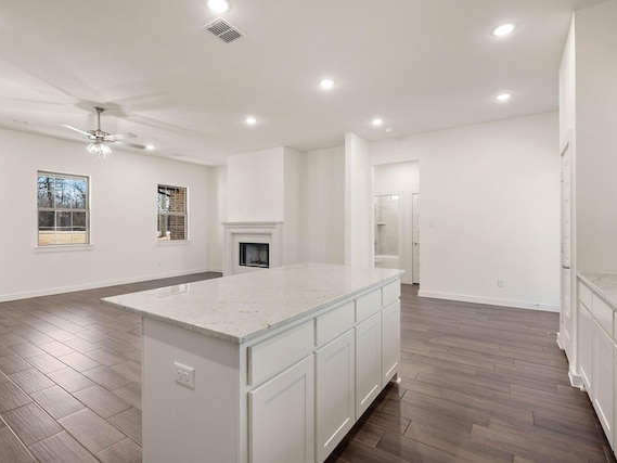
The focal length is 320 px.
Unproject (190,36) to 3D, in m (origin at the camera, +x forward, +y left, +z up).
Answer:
(2.72, 1.00, 1.65)

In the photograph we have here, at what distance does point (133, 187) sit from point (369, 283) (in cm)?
668

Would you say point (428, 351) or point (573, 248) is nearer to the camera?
point (573, 248)

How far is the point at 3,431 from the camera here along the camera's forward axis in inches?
76.8

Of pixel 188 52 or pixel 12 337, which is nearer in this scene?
pixel 188 52

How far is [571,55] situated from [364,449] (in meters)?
3.23

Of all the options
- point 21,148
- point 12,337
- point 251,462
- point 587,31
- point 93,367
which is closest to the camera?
point 251,462

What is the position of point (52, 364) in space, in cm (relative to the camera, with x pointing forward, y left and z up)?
(287, 230, -120)

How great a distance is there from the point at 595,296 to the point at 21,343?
16.5 ft

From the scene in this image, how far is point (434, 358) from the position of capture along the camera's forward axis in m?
2.99

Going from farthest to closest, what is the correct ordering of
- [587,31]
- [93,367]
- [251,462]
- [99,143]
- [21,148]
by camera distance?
[21,148], [99,143], [93,367], [587,31], [251,462]

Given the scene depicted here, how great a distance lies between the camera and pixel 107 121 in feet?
16.3

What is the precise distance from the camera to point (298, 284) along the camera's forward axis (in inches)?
79.5

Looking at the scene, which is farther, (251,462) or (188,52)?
(188,52)

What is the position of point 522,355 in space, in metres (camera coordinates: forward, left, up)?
(3.06, -2.03, -1.17)

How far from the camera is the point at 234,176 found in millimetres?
7332

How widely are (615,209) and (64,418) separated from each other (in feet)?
13.1

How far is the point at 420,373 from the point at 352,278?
3.76 ft

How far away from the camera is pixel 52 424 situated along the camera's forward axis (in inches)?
79.2

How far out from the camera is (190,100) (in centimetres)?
412

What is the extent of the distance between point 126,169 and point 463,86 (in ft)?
21.5

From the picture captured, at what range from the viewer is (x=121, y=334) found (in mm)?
3648

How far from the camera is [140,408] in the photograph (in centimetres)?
222
